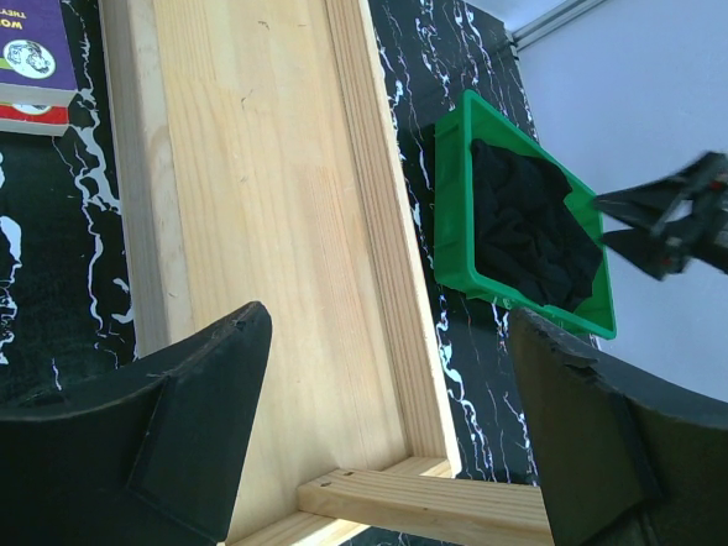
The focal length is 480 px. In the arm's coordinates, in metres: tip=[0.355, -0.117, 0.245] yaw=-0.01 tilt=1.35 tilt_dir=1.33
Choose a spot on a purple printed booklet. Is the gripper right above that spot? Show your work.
Purple printed booklet: pixel (37, 71)
Spot straight below the gripper: (137, 381)
Offset right in the image ~ -0.099 m
Offset up in the image ~ 0.160 m
Image right, in the arm's axes = (cos(yaw), sin(yaw)) = (cos(-0.01), sin(-0.01)) = (1.000, -0.010)
Image up, in the arm's axes = (-sin(yaw), cos(yaw)) = (0.010, 1.000)
Move = offset right * image right + offset up * image up = -0.099 * (1.000, -0.010) + 0.160 * (0.010, 1.000) = (-0.097, 0.161) m
Goal = tip + move = (0.355, -0.117) + (-0.097, 0.161) = (0.258, 0.044) m
Length of the move = sqrt((-0.097)**2 + 0.161**2) = 0.188 m
Lined up (within 0.02 m)? 0.188 >= 0.02, so no
